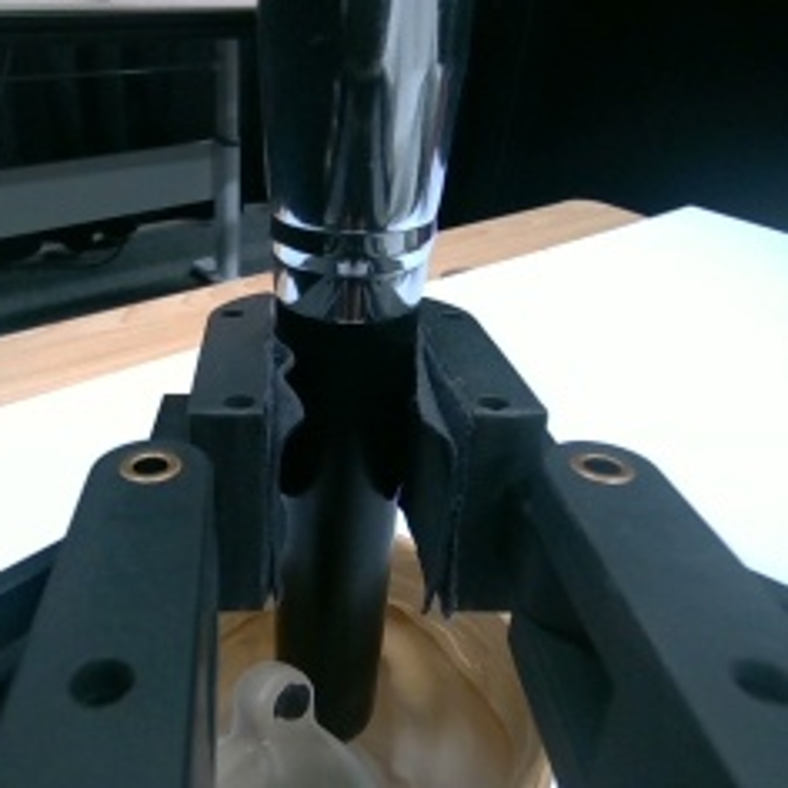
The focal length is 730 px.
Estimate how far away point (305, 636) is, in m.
0.10
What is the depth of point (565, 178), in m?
1.20
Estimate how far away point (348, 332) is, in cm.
8.8
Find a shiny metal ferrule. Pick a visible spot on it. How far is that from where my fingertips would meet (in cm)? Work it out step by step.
Where the fingertips would meet: pixel (351, 400), depth ≈ 11.2 cm
Shiny metal ferrule: pixel (362, 48), depth ≈ 7.2 cm
Forward = object depth − fingertip depth = 7.2 − 11.2 = -4.0 cm
Right of the fingertips ≈ -0.2 cm
Down from the fingertips ≈ -3.6 cm
Straight-line distance = √(forward² + right² + down²) = √((-4.0)² + (-0.2)² + (-3.6)²) = 5.4 cm
